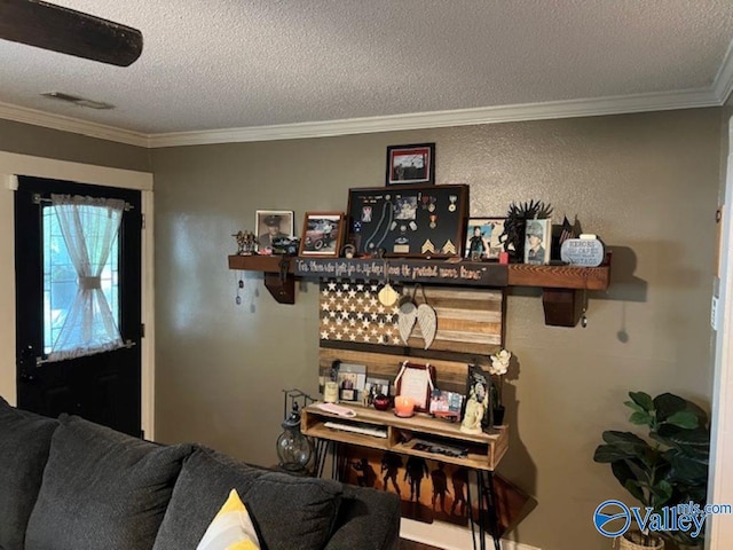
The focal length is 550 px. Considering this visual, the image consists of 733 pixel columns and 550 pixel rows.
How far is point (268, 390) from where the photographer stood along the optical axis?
3.63 m

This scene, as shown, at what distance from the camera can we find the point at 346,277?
3.13 m

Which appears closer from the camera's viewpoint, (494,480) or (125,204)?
(494,480)

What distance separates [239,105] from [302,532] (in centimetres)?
220

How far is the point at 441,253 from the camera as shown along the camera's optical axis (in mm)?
2975

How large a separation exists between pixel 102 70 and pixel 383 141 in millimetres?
1504

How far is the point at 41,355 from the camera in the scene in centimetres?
332

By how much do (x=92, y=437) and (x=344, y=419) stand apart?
4.36 feet

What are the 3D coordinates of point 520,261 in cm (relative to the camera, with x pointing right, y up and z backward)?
(76, 7, -272)

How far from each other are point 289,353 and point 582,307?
5.93 feet

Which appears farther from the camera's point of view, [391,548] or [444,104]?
[444,104]

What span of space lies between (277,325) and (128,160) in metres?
1.59

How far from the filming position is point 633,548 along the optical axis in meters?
2.42

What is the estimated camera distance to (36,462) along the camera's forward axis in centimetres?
211

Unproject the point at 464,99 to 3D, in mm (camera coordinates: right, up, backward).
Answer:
(484, 868, -2705)

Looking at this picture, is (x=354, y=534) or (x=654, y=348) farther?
(x=654, y=348)

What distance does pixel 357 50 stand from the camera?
80.7 inches

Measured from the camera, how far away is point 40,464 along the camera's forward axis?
2.11 meters

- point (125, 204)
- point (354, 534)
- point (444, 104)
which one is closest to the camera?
point (354, 534)

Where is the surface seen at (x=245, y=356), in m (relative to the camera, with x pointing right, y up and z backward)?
(-0.82, -0.55, -3.70)

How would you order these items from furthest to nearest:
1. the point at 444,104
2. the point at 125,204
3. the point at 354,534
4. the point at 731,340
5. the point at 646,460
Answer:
the point at 125,204, the point at 444,104, the point at 646,460, the point at 731,340, the point at 354,534

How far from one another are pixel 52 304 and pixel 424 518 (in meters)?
2.57

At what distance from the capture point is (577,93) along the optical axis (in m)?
2.56
